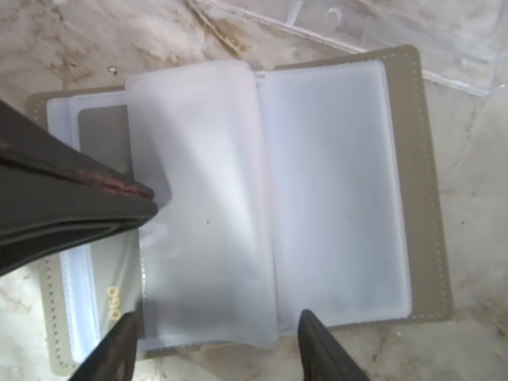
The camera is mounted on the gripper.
So how far away from us is the taupe card holder seen at (426, 175) in this picture? Roughly is fine.
0.11 meters
